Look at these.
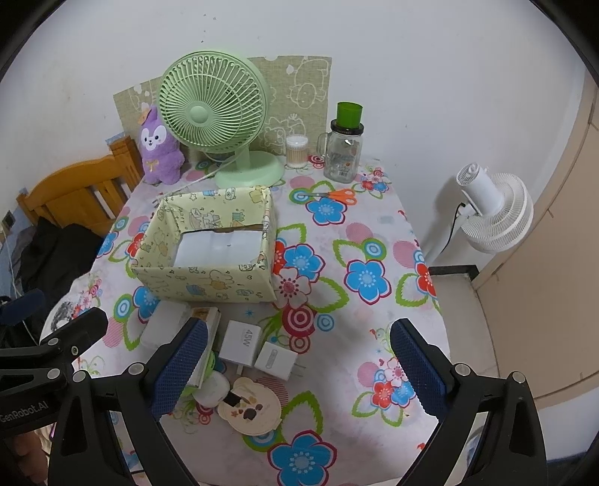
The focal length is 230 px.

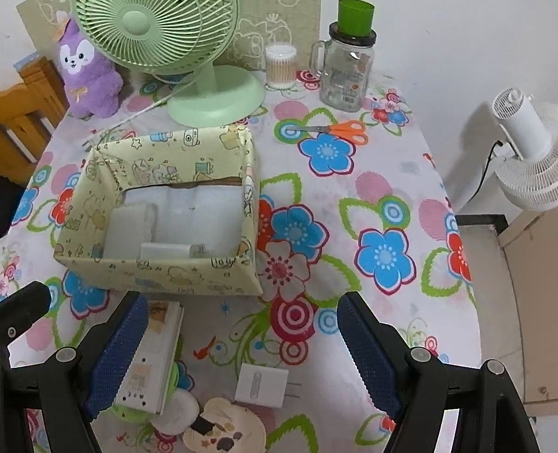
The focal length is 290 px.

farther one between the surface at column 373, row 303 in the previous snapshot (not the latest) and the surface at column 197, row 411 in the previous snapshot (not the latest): the surface at column 373, row 303 in the previous snapshot (not the latest)
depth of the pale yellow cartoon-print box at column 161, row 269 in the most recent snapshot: 22.2 cm
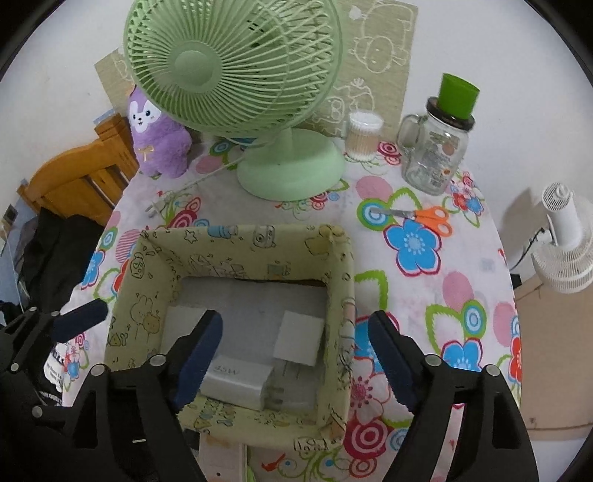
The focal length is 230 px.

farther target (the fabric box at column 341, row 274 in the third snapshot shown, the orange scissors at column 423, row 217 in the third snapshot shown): the orange scissors
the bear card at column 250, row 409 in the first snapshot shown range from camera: 24.1 cm
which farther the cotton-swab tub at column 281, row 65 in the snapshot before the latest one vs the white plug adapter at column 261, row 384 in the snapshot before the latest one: the cotton-swab tub
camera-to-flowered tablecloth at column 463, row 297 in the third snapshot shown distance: 22.7 cm
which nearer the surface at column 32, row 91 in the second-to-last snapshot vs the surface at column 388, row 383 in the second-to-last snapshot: the surface at column 388, row 383 in the second-to-last snapshot
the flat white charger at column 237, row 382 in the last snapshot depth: 15.9 cm
